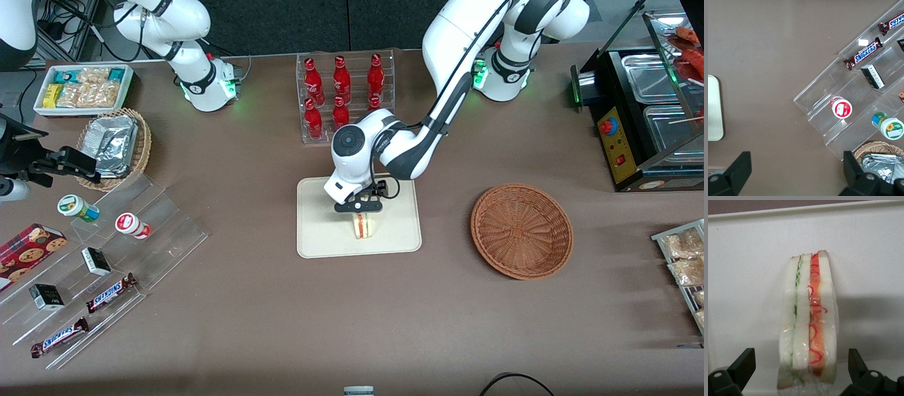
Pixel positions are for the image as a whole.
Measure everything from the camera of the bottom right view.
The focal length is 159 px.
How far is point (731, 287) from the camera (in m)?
0.22
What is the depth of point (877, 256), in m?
0.20
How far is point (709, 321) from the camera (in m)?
0.23
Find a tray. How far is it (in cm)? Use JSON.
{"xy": [895, 261], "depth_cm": 19.6}
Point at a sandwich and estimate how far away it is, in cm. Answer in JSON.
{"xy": [807, 322], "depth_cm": 13.2}
